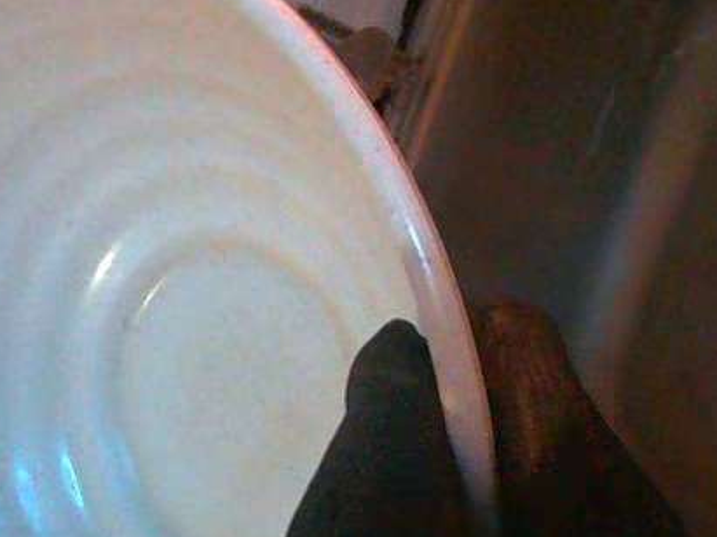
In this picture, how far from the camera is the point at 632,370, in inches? 16.9
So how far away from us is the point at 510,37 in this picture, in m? 0.453
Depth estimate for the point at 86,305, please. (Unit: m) 0.159
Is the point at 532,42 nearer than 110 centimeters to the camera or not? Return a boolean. True
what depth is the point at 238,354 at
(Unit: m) 0.139
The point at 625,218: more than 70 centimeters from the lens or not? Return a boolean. False
